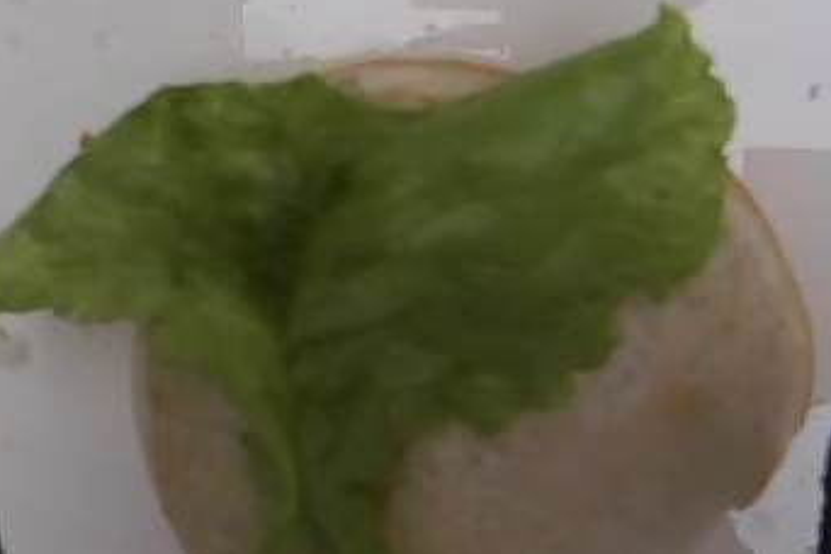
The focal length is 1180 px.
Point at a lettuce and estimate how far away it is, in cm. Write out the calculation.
Position in the image: (380, 273)
Edge pixels: (127, 114), (561, 400)
Size in the image = sqrt((561 - 127)^2 + (400 - 114)^2) = 520 px
Actual size ≈ 6.4 cm
Depth = focal length * actual size / size in the image = 1180 * 6.4 / 520 = 14.5 cm
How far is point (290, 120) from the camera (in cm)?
13.9
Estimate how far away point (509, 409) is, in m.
0.150
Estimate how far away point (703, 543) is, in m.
0.162
